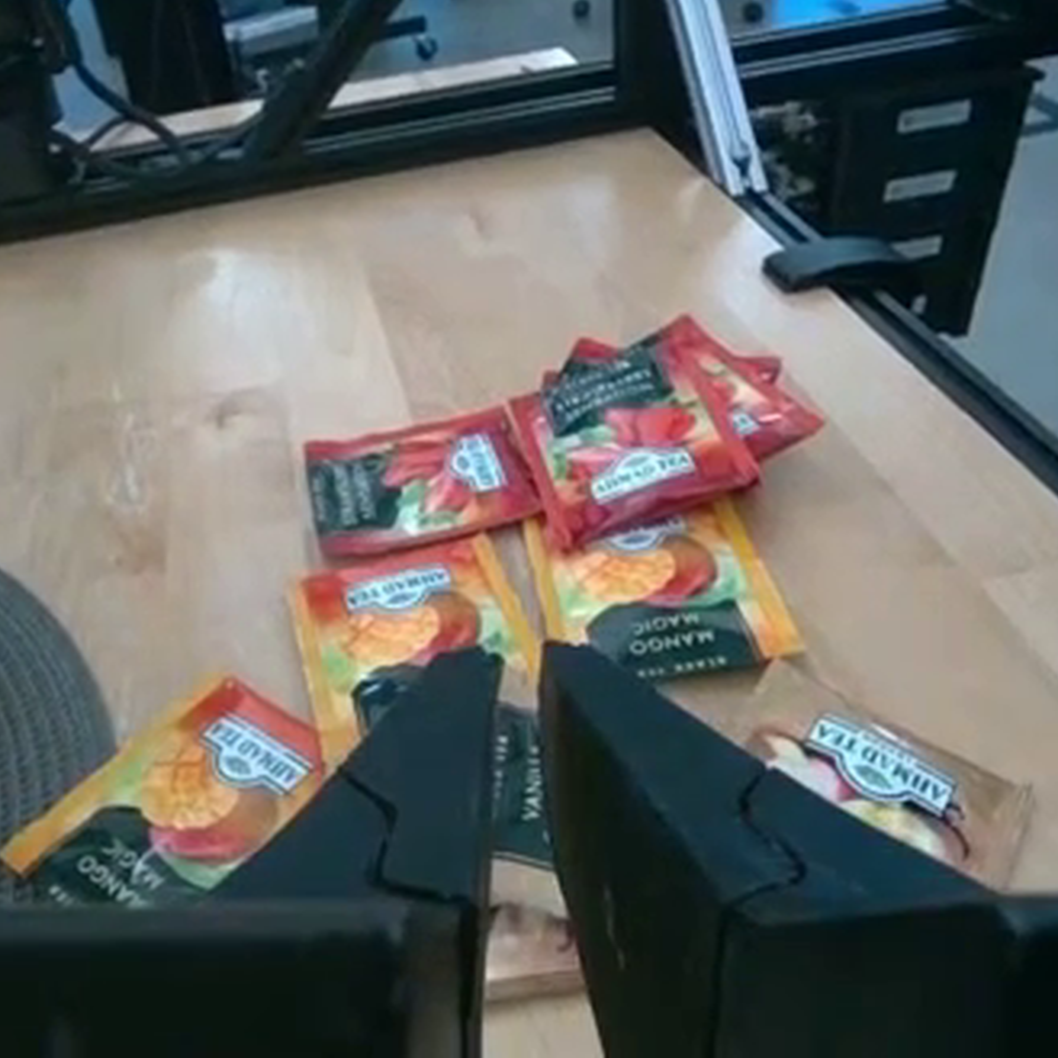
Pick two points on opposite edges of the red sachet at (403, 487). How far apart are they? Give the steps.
True size: about 7.1 cm
Edge pixels: (314, 503), (522, 466)
Size in the image = sqrt((522 - 314)^2 + (503 - 466)^2) = 211 px
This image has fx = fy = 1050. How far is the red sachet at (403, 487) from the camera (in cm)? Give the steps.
Distance = focal length * true size / size in the image = 1050 * 7.1 / 211 = 35.3 cm
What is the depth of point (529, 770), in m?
0.244
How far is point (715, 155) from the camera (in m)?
0.524
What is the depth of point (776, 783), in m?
0.073
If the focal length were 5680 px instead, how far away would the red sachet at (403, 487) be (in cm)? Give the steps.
Distance = focal length * true size / size in the image = 5680 * 7.1 / 211 = 191.1 cm
